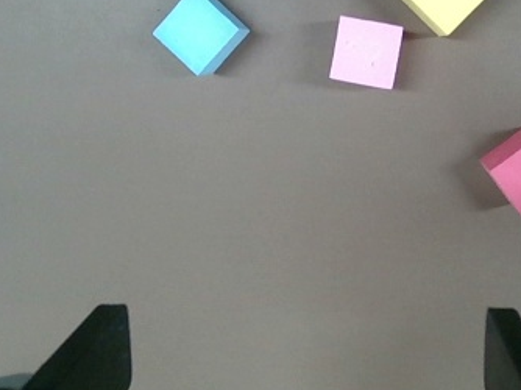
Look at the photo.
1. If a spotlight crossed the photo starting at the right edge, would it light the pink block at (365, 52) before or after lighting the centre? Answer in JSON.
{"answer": "before"}
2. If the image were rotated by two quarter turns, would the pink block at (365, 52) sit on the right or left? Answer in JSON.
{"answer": "left"}
